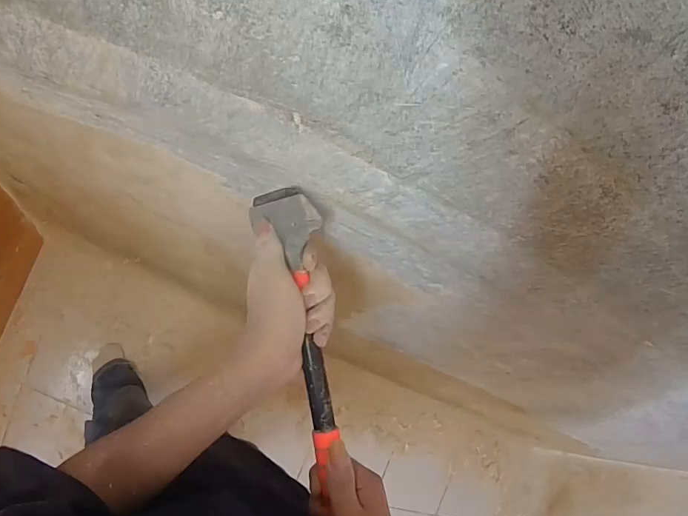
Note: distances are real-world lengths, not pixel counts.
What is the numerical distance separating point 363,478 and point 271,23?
0.358 meters

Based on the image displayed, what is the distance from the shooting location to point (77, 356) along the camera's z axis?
1175 millimetres

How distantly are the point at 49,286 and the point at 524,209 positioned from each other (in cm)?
133.9

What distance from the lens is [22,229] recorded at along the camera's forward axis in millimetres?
981

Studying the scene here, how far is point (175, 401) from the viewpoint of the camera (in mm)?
327

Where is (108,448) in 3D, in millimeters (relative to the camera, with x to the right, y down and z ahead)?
(-180, 154, 304)

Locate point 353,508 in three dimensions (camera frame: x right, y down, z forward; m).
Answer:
(0.018, 0.209, 0.344)

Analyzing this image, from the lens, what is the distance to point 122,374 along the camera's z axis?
1186 mm

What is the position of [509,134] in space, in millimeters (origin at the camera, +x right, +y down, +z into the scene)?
(86, -61, 215)

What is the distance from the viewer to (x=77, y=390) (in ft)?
3.777

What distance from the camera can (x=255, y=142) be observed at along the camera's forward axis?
31.7 centimetres

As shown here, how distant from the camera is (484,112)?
0.679 ft

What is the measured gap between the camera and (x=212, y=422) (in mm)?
334

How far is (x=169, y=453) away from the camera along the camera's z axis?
1.023 ft
